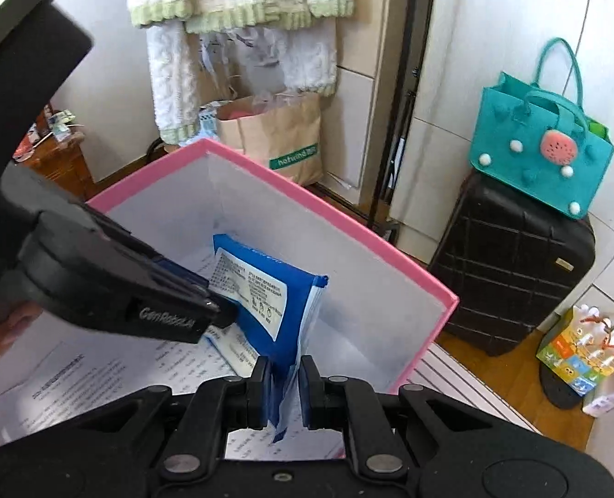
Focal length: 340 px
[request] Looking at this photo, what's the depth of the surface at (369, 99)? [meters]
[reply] 1.032 m
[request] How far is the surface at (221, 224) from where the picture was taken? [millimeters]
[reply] 301 mm
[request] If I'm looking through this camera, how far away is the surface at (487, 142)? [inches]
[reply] 24.4 in
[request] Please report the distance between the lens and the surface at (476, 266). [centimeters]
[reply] 75.2 cm
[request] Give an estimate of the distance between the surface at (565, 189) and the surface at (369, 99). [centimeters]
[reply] 67.4 cm
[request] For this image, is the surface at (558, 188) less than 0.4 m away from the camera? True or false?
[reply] False
